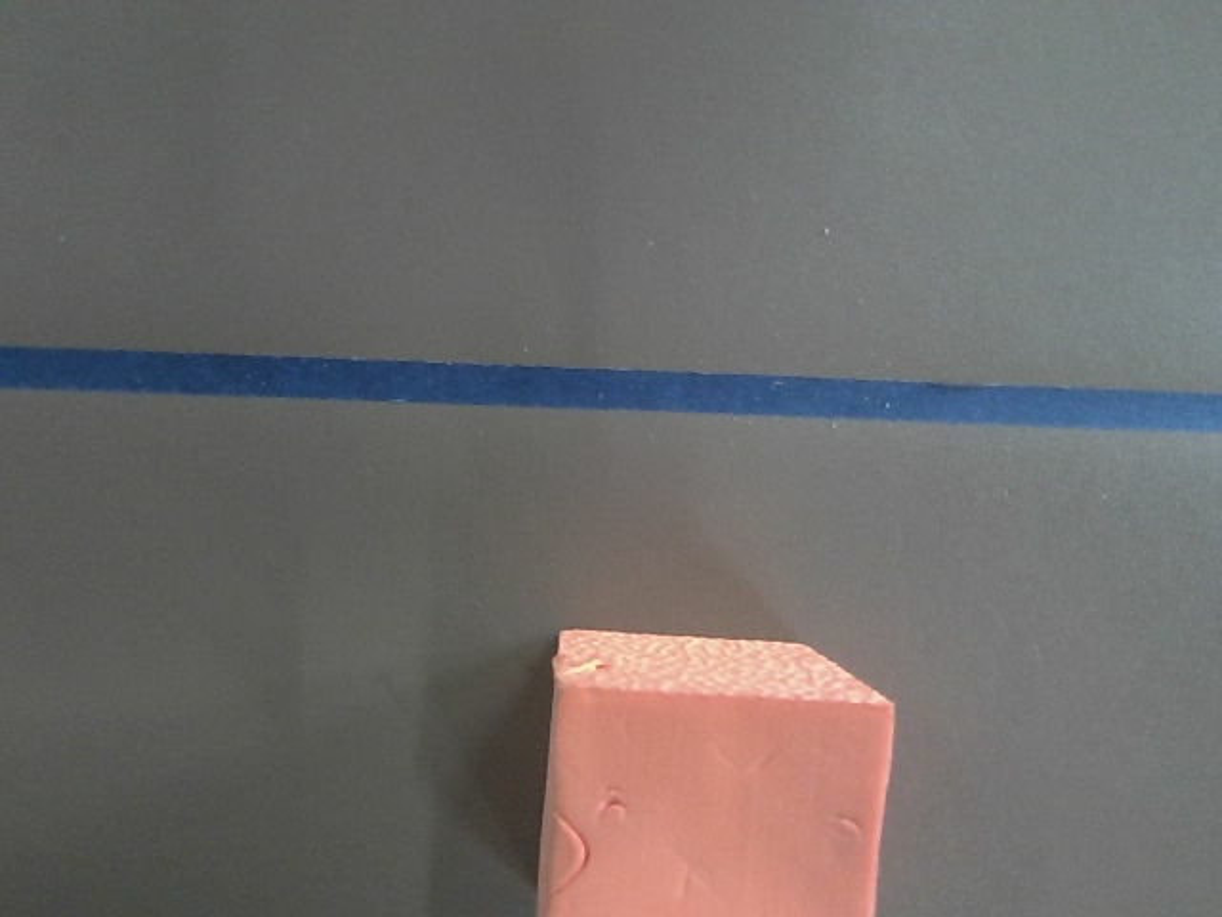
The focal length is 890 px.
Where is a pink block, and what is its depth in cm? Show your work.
Pixel: (718, 768)
Endpoints: (548, 772), (885, 792)
Span in pixels = √((885 - 548)² + (792 - 772)²) = 338 px
Real span ≈ 6.1 cm
Depth = focal length × real span / span in pixels = 890 × 6.1 / 338 = 16.1 cm
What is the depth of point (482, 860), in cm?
21.2
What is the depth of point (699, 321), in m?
0.22
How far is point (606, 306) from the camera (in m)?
0.22
